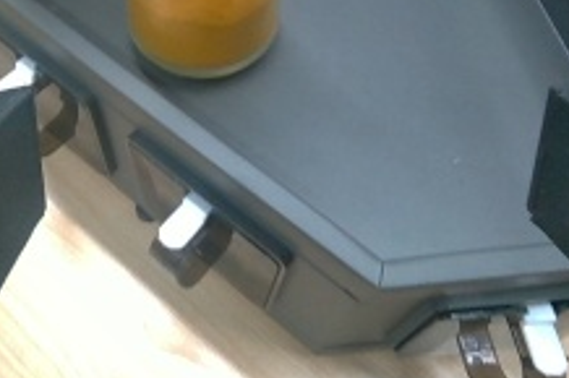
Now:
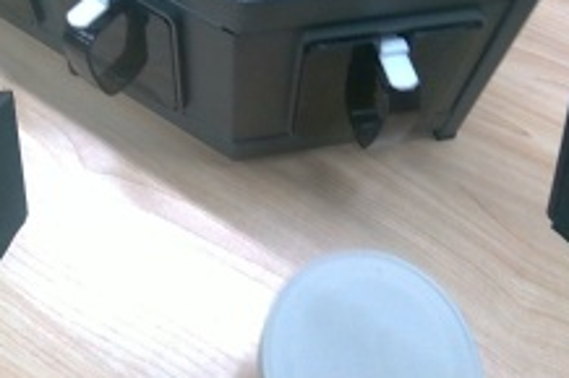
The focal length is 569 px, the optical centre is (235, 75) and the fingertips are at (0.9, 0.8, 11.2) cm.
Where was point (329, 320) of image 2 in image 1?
out of view
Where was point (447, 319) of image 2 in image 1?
out of view
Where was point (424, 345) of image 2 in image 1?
out of view
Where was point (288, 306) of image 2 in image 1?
out of view
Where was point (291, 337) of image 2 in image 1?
out of view
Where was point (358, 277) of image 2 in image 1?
out of view
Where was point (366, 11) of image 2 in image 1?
[514, 285]
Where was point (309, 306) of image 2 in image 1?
out of view
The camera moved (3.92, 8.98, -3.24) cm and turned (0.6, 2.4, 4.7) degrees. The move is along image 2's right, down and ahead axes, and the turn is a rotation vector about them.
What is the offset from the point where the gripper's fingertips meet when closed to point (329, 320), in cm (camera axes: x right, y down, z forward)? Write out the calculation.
Match in image 1: out of view, so can't triangulate
Depth by eye ≈ 14.3 cm
Right of the camera = (x − centre x) × depth ÷ focal length = (329 − 235) × 14.3 ÷ 569 = 2.4 cm
Down from the camera = (y − centre y) × depth ÷ focal length = (320 − 75) × 14.3 ÷ 569 = 6.2 cm
Offset = (right, down, depth) − fingertips = (2.4, 6.2, 14.3) − (0.9, 0.8, 11.2) = (1.5, 5.4, 3.1) cm
Would the fingertips close on that exact spot? no
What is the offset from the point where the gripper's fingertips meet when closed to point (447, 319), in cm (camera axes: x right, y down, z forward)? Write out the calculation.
Match in image 1: out of view, so can't triangulate
Depth by eye ≈ 14.5 cm
Right of the camera = (x − centre x) × depth ÷ focal length = (447 − 235) × 14.5 ÷ 569 = 5.4 cm
Down from the camera = (y − centre y) × depth ÷ focal length = (319 − 75) × 14.5 ÷ 569 = 6.2 cm
Offset = (right, down, depth) − fingertips = (5.4, 6.2, 14.5) − (0.9, 0.8, 11.2) = (4.5, 5.4, 3.3) cm
Would the fingertips close on that exact spot? no
